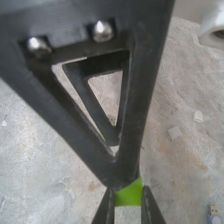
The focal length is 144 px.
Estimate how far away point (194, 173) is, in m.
0.24
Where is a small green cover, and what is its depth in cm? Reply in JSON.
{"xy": [128, 194], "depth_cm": 8.4}
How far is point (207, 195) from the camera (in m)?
0.23
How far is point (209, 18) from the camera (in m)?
0.06
